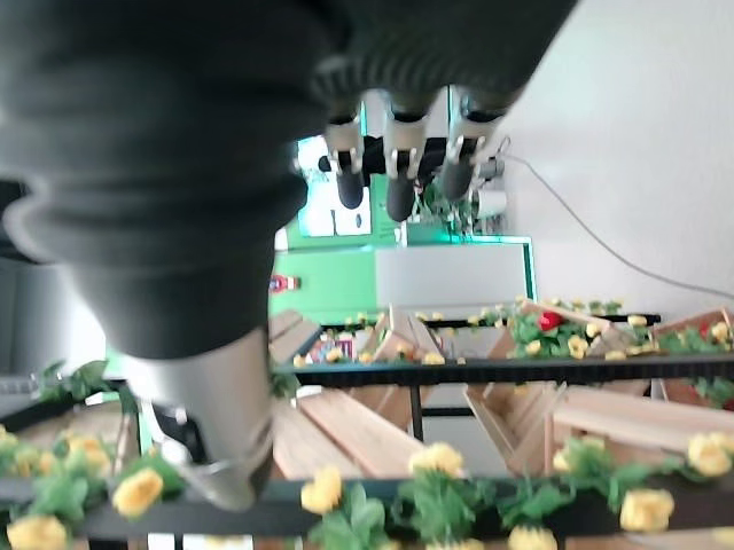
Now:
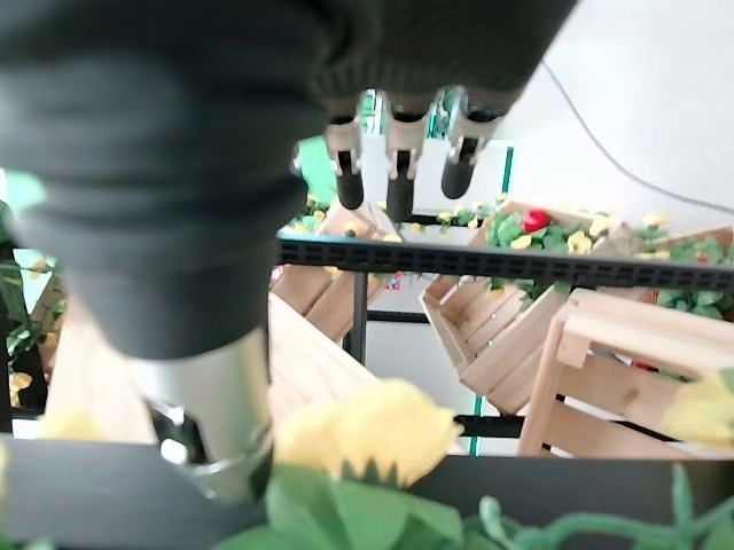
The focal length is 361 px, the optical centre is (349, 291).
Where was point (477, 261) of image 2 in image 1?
[494, 372]
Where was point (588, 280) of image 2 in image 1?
[578, 379]
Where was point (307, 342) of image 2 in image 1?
[394, 440]
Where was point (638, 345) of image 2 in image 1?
[598, 428]
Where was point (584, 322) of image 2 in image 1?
[565, 414]
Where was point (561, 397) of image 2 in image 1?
hidden
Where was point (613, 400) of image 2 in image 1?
hidden
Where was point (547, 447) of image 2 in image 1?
hidden
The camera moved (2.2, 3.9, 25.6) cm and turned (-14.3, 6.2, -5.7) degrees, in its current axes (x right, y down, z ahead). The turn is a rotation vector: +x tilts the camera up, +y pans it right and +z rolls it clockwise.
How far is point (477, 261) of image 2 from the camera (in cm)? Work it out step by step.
Match in image 1: (494, 372)
Lens distortion: small
With the camera's turn undone = (494, 372) rotated by (14.3, -6.2, 5.7) degrees = (443, 291)
Disparity in x = 443 - 477 = -34 px
Pixels from centre = 443 - 349 = 94 px
Depth = (focal length * move right - pixels from centre * move ahead) / disparity = (361 * 2.2 - 94 * 25.6) / (-34) = (794.2 - 2406.4) / (-34) = -1612.2 / (-34) = 47.4 cm
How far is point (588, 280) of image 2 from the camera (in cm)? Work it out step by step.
Match in image 1: (578, 379)
Lens distortion: small
With the camera's turn undone = (578, 379) rotated by (14.3, -6.2, 5.7) degrees = (515, 303)
Disparity in x = 515 - 588 = -73 px
Pixels from centre = 515 - 349 = 166 px
Depth = (focal length * move right - pixels from centre * move ahead) / disparity = (361 * 2.2 - 166 * 25.6) / (-73) = (794.2 - 4249.6) / (-73) = -3455.4 / (-73) = 47.3 cm
